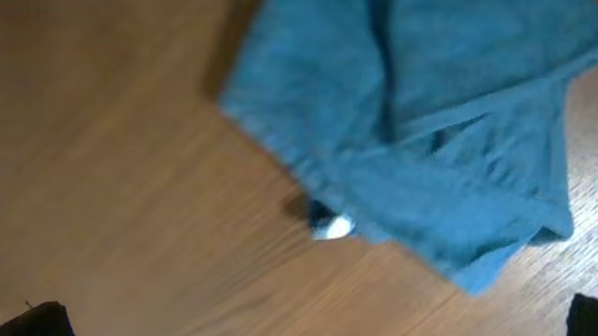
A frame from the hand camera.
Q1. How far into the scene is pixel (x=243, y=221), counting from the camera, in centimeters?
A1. 27.7 centimeters

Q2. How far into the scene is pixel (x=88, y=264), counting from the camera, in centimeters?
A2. 28.3 centimeters

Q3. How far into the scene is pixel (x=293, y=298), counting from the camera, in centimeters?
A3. 28.7 centimeters

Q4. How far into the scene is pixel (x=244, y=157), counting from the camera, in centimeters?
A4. 26.9 centimeters

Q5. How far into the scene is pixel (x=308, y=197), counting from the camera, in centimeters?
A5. 27.3 centimeters

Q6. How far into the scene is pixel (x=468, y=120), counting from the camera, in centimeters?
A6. 22.2 centimeters

